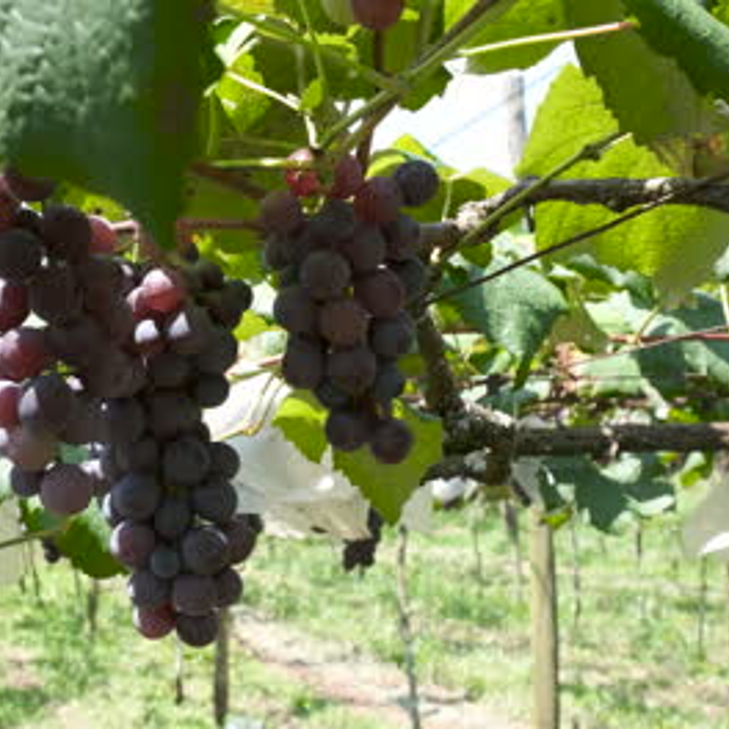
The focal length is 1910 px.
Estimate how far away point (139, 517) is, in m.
0.841
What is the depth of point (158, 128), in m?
0.628
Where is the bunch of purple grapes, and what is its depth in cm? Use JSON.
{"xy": [117, 393], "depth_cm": 79.1}
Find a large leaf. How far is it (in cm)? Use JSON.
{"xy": [639, 238], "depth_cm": 110.9}
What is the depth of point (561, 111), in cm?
106.0
